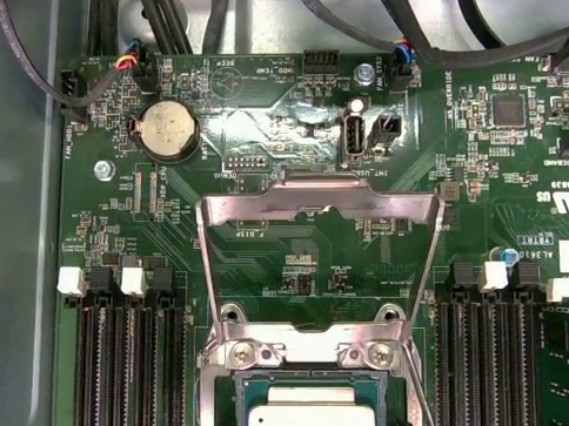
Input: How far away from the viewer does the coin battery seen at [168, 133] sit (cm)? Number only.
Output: 16.5
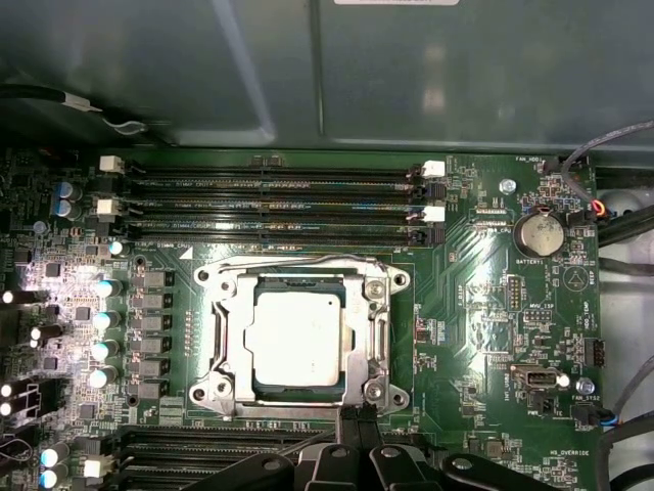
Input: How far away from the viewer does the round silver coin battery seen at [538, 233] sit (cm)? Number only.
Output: 18.8
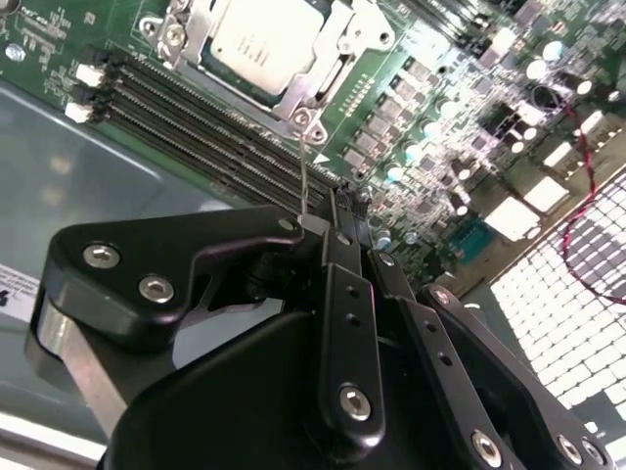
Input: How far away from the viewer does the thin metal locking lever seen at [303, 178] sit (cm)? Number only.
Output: 21.1
